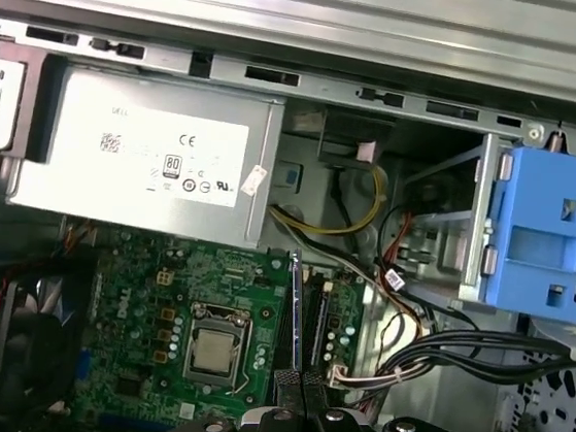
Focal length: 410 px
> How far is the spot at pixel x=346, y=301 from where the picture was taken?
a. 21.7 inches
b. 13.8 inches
b
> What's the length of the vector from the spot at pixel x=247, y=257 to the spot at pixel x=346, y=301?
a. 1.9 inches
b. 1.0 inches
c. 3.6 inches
c
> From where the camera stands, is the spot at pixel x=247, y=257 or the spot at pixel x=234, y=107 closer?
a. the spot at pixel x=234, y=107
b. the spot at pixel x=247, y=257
a
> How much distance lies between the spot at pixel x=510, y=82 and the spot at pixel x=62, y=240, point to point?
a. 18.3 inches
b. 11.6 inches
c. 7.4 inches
b
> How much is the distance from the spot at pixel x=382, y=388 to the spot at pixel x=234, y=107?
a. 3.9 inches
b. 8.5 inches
b
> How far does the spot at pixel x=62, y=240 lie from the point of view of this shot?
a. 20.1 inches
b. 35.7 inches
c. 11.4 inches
c
